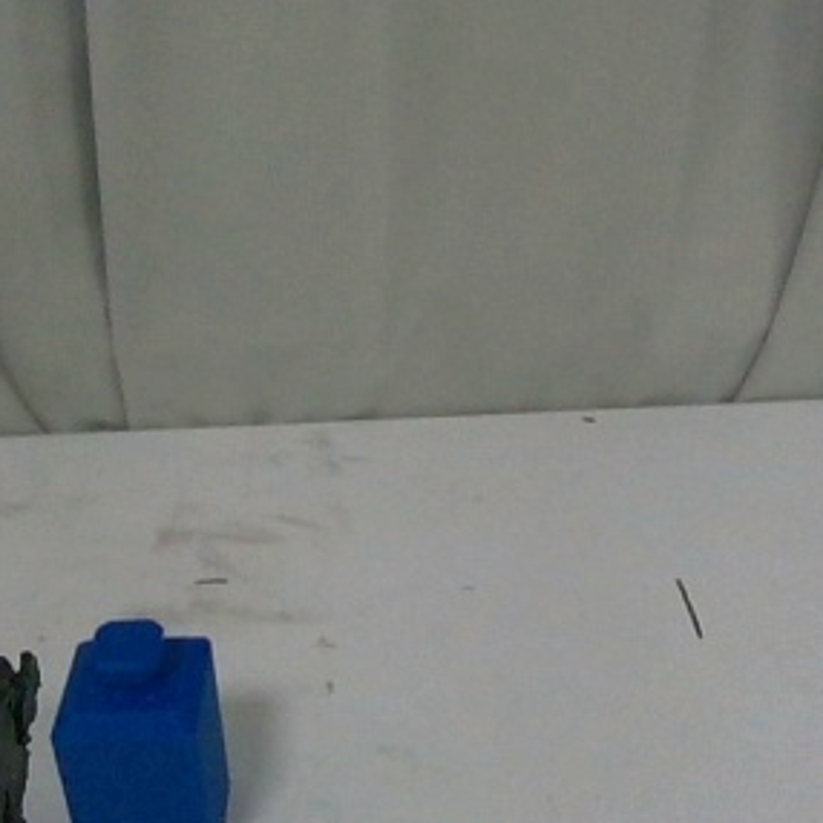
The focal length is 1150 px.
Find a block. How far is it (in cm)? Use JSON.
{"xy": [139, 738], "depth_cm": 34.5}
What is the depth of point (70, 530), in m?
0.556
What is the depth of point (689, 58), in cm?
50.2
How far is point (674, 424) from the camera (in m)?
0.624
